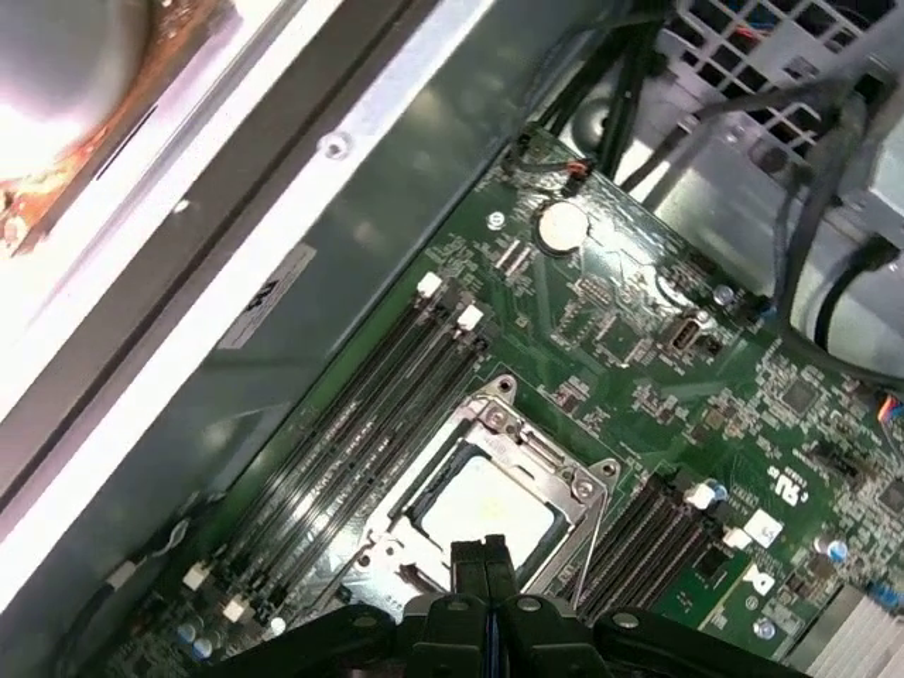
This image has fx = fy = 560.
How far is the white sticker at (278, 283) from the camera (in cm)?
12.7
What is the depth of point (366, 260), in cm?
18.1
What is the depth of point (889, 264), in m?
0.25
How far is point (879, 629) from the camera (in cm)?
22.4
